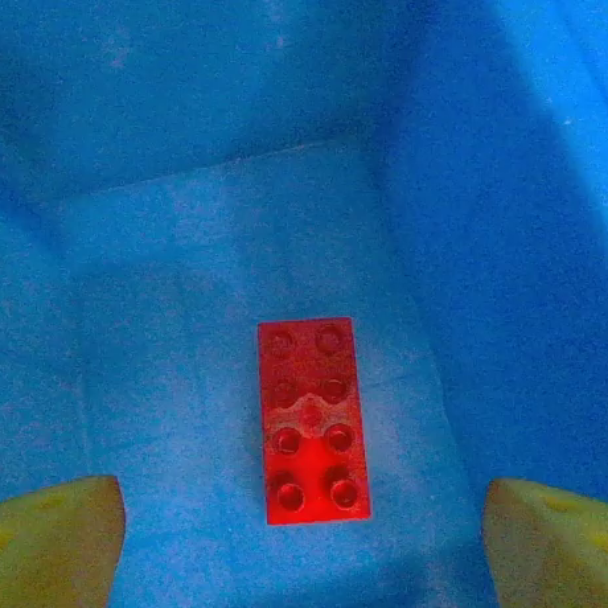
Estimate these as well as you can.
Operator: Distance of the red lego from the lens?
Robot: 152 millimetres.
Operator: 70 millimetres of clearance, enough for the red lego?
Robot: yes
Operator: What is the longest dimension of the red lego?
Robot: 60 millimetres.
